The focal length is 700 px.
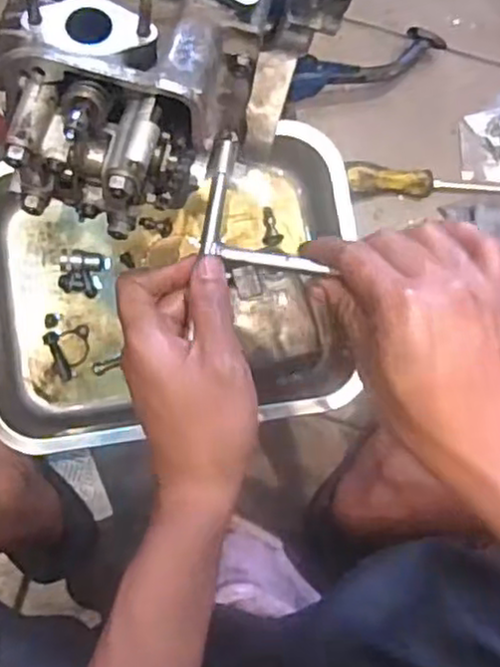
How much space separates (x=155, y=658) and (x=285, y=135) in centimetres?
42.8

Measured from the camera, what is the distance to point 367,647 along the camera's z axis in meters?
0.467

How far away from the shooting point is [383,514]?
61.0 centimetres

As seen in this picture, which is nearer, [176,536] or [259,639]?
[176,536]

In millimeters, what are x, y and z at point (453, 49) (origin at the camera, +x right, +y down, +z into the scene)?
(207, -292, 713)

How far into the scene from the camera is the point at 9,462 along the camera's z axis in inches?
23.14

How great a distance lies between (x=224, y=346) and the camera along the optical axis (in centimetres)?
35.8

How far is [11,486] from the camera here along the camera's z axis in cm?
56.9

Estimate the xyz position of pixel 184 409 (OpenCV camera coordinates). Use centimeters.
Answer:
(-3.3, 3.6, 35.2)

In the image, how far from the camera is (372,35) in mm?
707

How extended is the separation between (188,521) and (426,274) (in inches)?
6.43

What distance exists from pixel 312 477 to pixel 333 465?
23mm

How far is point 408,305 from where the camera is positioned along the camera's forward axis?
0.325 meters

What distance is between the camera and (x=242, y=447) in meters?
0.359

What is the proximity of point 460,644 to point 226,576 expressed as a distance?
18.7cm

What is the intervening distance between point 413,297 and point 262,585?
33.5 centimetres

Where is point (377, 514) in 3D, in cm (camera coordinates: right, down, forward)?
(10.1, 14.3, 61.3)

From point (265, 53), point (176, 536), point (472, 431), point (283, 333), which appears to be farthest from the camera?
point (283, 333)

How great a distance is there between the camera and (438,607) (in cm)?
48.1

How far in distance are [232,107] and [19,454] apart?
376 mm

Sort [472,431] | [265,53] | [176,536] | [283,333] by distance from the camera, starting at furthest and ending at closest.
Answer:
[283,333], [265,53], [176,536], [472,431]

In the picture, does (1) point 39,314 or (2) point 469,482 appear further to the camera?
(1) point 39,314

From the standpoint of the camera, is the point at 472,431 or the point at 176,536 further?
the point at 176,536
